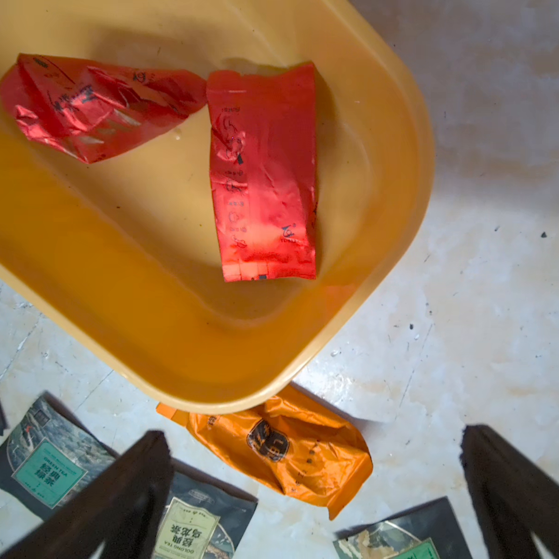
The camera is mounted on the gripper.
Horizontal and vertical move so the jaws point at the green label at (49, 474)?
Correction is 19.7 cm left and 13.8 cm down.
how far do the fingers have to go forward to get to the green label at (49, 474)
8.3 cm from the fingertips.
